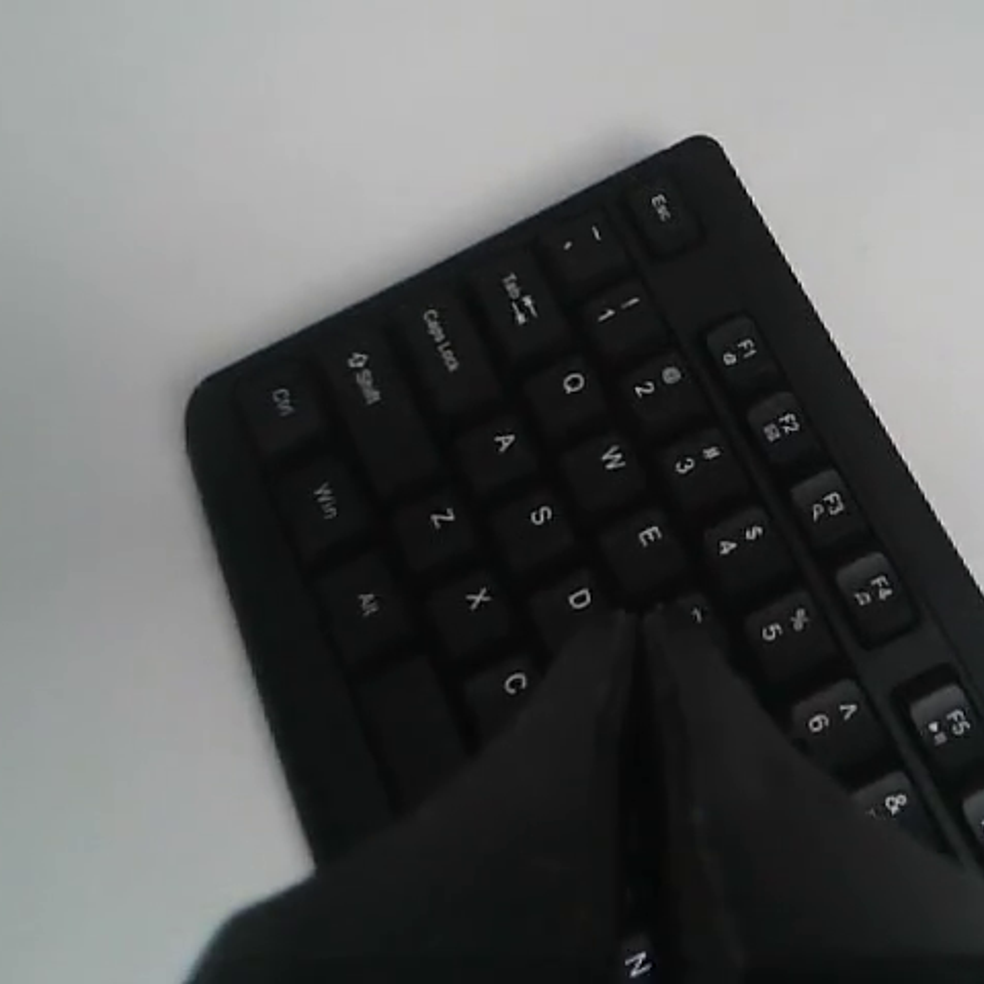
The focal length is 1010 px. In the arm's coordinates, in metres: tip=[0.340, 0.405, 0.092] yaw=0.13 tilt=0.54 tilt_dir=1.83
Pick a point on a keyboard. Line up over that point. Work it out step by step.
Keyboard: pixel (605, 411)
Where the gripper would land: (655, 689)
Offset right in the picture: about -0.011 m
Offset up in the picture: about 0.059 m
Picture right, in the arm's axes = (cos(yaw), sin(yaw)) = (cos(0.13), sin(0.13)) = (0.992, 0.130)
Picture up, in the arm's axes = (-sin(yaw), cos(yaw)) = (-0.130, 0.992)
Move = offset right * picture right + offset up * picture up = -0.011 * (0.992, 0.130) + 0.059 * (-0.130, 0.992) = (-0.019, 0.057) m
Target = tip + move = (0.340, 0.405) + (-0.019, 0.057) = (0.321, 0.462) m
Length of the move = sqrt((-0.019)^2 + 0.057^2) = 0.060 m
Lined up already (within 0.02 m)? 0.060 >= 0.02, so no
